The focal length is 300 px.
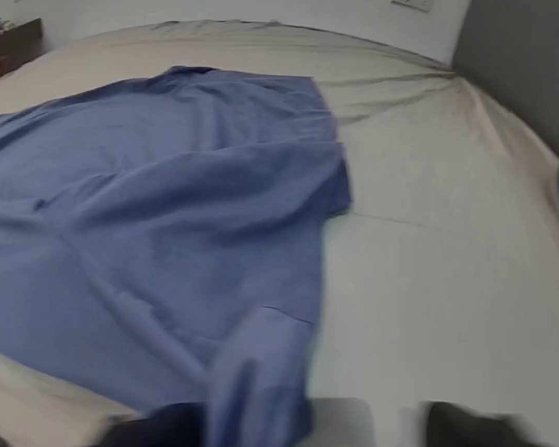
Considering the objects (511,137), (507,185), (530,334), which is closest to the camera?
(530,334)

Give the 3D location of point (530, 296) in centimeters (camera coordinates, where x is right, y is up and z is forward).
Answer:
(20.0, -5.0, 17.3)

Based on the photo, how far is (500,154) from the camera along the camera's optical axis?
1.172 ft

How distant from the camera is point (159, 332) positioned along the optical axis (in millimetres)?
178

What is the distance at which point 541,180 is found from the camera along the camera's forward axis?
0.33m

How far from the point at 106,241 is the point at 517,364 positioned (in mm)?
285

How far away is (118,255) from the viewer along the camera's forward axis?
0.558 feet

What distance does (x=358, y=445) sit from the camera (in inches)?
4.19

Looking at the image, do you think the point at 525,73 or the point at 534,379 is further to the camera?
the point at 525,73

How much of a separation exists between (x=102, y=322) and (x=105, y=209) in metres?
0.08

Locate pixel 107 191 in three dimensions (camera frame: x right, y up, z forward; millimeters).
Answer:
(-124, 28, 194)

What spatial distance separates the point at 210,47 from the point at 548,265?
0.74 metres

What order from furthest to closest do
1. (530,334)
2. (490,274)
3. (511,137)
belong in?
(511,137) > (490,274) > (530,334)

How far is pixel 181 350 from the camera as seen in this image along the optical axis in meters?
0.18

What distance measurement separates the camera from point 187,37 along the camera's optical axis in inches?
29.37

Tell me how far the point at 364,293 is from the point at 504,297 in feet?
0.38

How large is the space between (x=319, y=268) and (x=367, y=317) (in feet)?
0.14

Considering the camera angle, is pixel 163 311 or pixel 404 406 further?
pixel 163 311

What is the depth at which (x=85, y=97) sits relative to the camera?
38.4 cm

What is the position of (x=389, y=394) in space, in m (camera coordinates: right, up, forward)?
(0.055, -0.086, 0.124)

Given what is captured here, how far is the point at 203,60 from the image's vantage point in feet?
1.70

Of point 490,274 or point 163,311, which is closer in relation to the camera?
point 163,311

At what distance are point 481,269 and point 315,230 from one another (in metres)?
0.13
